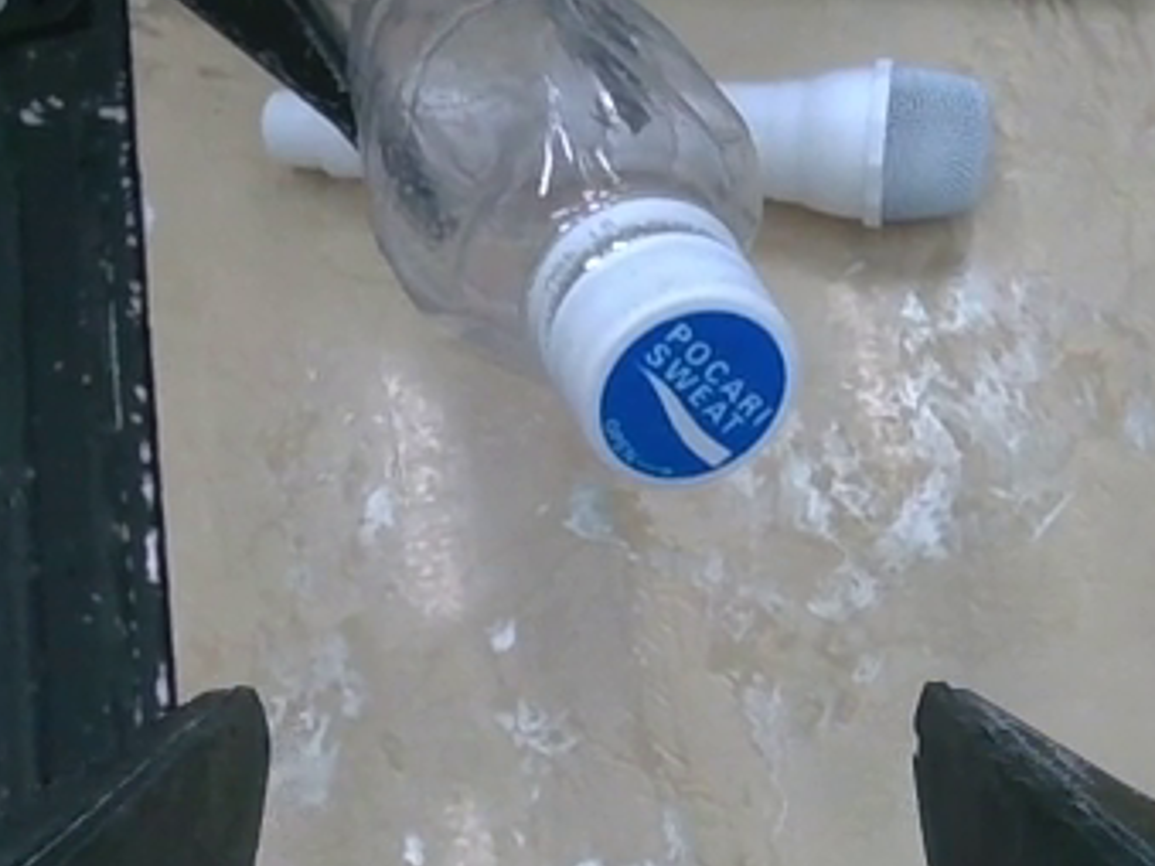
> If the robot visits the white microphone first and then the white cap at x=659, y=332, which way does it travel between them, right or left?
Left
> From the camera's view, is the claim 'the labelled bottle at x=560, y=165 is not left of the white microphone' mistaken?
Yes
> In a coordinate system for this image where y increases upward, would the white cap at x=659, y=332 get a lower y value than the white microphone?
Yes
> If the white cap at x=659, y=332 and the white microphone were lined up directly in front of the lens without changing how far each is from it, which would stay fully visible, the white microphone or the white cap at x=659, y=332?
The white cap
